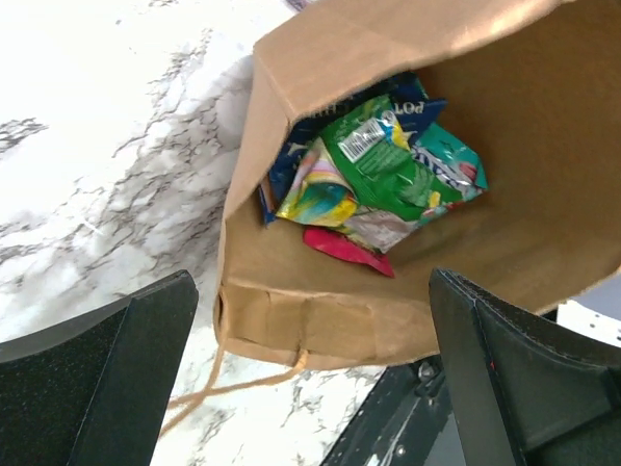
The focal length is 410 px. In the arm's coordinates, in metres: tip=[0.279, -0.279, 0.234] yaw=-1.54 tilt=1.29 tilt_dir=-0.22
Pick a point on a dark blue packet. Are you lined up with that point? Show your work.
Dark blue packet: pixel (412, 102)
Spot straight below the gripper: (127, 322)
Offset right in the image ≈ 0.120 m
Offset up in the image ≈ 0.149 m
Image right, in the arm's axes = (cos(yaw), sin(yaw)) = (cos(-1.54), sin(-1.54)) = (0.031, -1.000)
Image up, in the arm's axes = (-sin(yaw), cos(yaw)) = (1.000, 0.031)
Move = offset right · image right + offset up · image up = 0.120 · (0.031, -1.000) + 0.149 · (1.000, 0.031) = (0.153, -0.115) m
Target = tip + move = (0.279, -0.279) + (0.153, -0.115) = (0.432, -0.394) m
Length of the move = √(0.153² + (-0.115)²) = 0.191 m
Lined up (within 0.02 m)? 0.191 ≥ 0.02, so no
